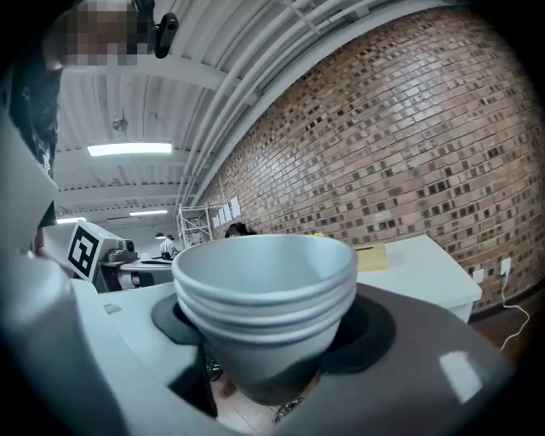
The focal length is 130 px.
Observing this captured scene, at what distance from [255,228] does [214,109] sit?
1416 millimetres

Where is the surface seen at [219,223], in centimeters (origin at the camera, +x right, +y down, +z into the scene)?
(-93.9, 17.2, 217.8)

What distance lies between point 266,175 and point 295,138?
44.6 cm

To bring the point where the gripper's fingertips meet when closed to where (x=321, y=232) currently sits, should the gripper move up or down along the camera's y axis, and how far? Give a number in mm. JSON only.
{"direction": "down", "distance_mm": 80}

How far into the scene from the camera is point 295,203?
1039mm

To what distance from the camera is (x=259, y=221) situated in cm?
139.3

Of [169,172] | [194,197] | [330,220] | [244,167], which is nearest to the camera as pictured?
[330,220]

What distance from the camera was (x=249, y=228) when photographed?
1527 millimetres

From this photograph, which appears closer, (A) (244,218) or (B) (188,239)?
(A) (244,218)

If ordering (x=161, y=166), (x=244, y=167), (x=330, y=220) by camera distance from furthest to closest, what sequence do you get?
(x=161, y=166), (x=244, y=167), (x=330, y=220)

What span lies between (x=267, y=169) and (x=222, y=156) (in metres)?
1.106

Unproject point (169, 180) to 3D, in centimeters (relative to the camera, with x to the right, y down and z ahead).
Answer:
(-260.4, -83.4, 272.3)

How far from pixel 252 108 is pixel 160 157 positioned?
66.37 inches

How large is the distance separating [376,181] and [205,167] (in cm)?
260.6

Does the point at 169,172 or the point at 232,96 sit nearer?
the point at 232,96

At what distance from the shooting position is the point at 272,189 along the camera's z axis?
1207 millimetres

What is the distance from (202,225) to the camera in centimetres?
296.7

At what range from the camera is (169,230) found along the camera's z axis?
3.729 metres

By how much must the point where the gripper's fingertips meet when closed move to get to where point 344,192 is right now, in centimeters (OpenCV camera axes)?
(46.9, -19.3, 65.6)

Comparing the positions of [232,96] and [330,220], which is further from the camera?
[232,96]

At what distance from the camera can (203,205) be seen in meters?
2.816

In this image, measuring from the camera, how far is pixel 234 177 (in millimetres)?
1678

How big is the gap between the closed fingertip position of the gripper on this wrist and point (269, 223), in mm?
1175

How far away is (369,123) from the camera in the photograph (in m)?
0.578

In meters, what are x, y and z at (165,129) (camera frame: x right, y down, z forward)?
(-1.583, -1.245, 1.379)

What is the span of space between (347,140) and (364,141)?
4.30 inches

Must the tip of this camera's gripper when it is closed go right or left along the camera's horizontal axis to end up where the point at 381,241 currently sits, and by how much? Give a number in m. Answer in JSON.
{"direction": "right", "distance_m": 0.645}
